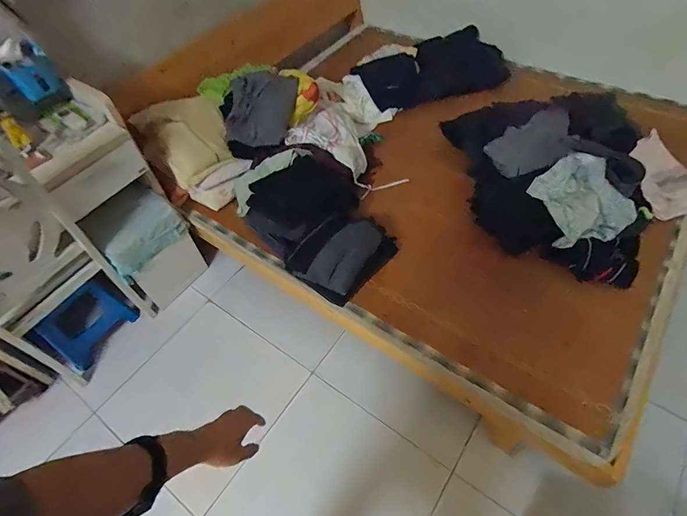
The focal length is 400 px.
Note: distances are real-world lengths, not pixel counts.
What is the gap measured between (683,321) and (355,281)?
57.96 inches

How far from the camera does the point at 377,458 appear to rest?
1431 mm

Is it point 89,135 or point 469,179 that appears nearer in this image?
point 89,135

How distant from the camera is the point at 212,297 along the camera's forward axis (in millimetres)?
1851

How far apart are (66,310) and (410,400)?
1.36m

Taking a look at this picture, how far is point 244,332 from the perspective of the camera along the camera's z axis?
1.72 m

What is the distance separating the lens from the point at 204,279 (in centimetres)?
190.5

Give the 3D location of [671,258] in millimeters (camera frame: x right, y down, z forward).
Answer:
(1162, 3, 1415)

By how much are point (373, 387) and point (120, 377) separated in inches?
43.32

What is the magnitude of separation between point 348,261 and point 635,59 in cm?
176.3

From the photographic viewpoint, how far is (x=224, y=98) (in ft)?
5.50

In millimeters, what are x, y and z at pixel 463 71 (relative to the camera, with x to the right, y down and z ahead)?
(645, -1000, 2141)

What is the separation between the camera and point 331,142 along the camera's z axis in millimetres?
1671

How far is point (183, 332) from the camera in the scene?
1.76 metres

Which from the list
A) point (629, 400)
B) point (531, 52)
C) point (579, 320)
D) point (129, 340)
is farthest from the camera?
point (531, 52)

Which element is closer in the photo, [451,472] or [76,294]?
[451,472]

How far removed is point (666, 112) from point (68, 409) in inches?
113.16

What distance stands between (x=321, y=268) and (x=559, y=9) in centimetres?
187.1

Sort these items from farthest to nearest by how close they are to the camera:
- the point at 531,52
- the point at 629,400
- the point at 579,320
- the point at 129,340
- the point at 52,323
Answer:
the point at 531,52, the point at 129,340, the point at 52,323, the point at 579,320, the point at 629,400

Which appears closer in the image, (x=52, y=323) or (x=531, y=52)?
(x=52, y=323)

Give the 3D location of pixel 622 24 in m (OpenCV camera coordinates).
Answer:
(1.313, -1.096, 1.878)

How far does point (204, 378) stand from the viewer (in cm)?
166.9

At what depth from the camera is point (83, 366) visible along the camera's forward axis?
171.4 cm
